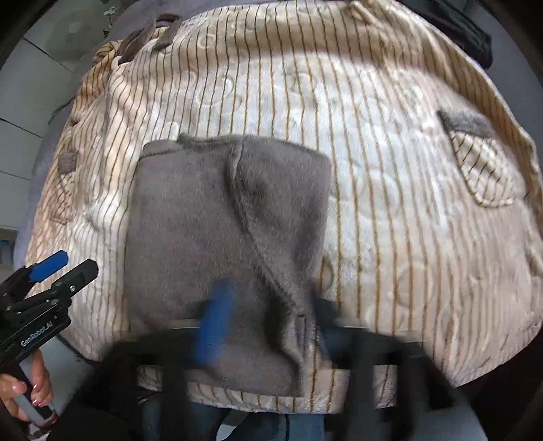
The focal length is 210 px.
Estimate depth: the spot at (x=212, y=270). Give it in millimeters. 197
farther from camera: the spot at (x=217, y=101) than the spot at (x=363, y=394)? Yep.
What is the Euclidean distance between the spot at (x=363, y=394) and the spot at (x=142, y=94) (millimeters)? 490
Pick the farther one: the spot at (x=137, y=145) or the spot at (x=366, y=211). spot at (x=137, y=145)
